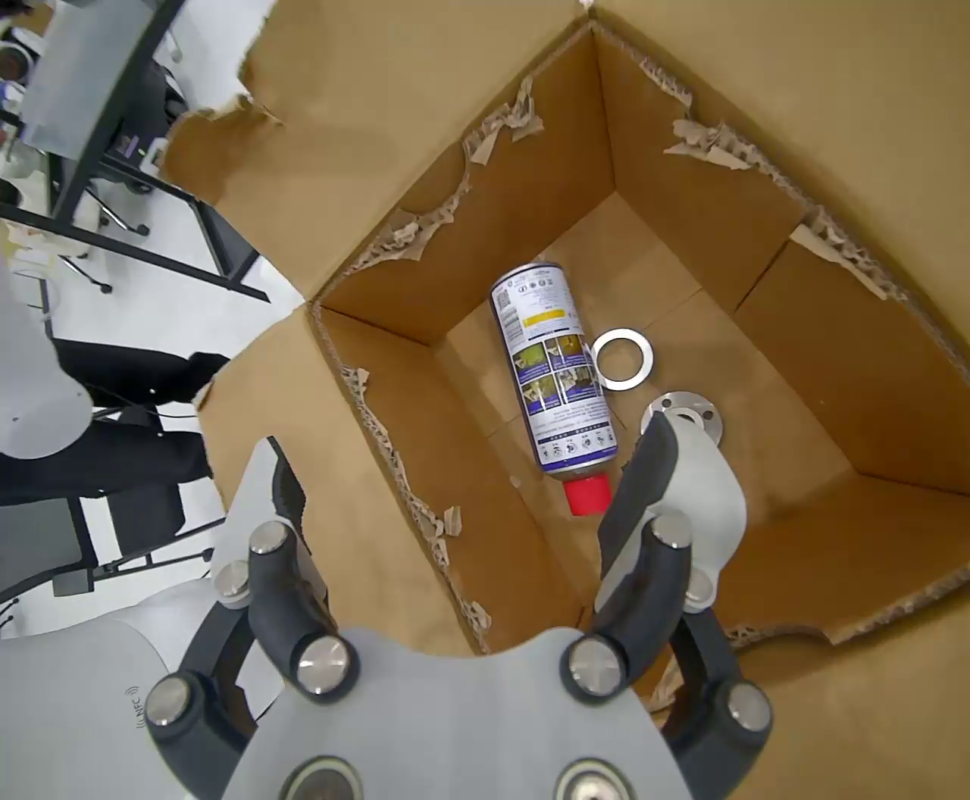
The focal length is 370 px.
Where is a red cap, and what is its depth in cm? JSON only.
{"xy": [587, 495], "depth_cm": 27.7}
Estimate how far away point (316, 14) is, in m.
0.182
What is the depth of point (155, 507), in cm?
75.2
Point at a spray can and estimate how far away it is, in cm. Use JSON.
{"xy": [564, 407], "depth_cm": 26.7}
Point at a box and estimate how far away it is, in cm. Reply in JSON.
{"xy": [483, 145], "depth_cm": 21.4}
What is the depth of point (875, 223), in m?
0.122
